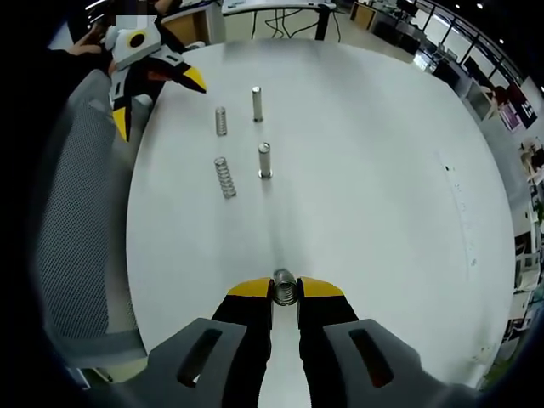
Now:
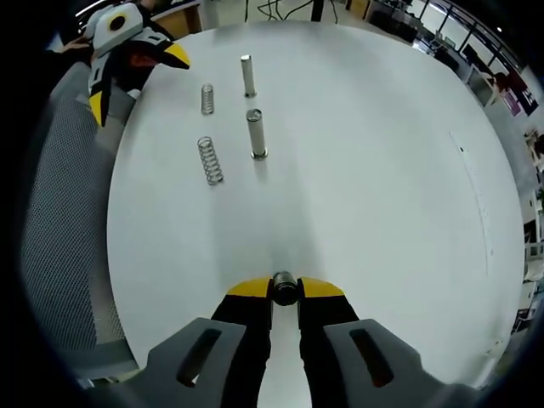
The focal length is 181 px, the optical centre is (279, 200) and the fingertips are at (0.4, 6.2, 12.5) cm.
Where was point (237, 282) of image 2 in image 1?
[238, 283]
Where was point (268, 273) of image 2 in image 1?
[268, 275]
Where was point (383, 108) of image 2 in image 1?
[375, 131]
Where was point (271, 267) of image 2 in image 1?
[273, 269]
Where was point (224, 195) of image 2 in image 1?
[236, 208]
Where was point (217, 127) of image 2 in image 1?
[229, 147]
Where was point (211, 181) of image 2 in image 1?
[226, 195]
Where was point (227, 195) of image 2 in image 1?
[238, 207]
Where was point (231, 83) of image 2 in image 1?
[241, 106]
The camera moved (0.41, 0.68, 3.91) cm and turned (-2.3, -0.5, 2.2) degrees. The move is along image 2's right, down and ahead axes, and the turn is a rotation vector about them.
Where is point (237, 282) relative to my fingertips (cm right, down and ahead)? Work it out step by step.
In image 1: (238, 283)
Lens distortion: small
Corrected for the turn = (238, 283) rotated by (2.3, 0.5, -2.2) degrees = (243, 276)
Shift in x = 243 - 237 = 6 px, too small to triangulate
Depth by eye: about 13.8 cm
Right of the camera: about -3.5 cm
Down from the camera: about 6.9 cm
From the fingertips = (right, down, depth) - fingertips = (-3.5, 6.9, 13.8) - (0.4, 6.2, 12.5) = (-3.9, 0.7, 1.3) cm
Would the fingertips close on that exact spot? maybe
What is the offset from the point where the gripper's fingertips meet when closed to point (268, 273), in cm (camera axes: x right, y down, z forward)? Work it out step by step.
In image 1: (268, 275)
Lens distortion: too large to triangulate
Depth by eye: about 14.1 cm
Right of the camera: about -0.9 cm
Down from the camera: about 6.0 cm
From the fingertips = (right, down, depth) - fingertips = (-0.9, 6.0, 14.1) - (0.4, 6.2, 12.5) = (-1.3, -0.2, 1.6) cm
Would the fingertips close on that exact spot? no
